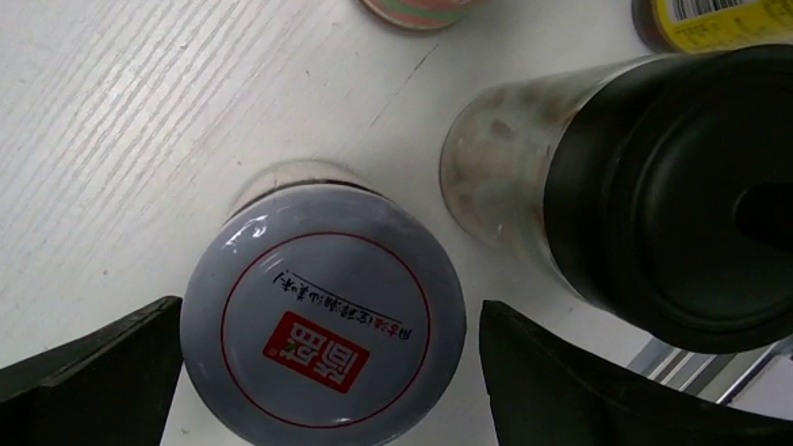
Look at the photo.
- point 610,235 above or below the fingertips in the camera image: above
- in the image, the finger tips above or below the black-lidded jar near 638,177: below
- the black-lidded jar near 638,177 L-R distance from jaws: 0.059 m right
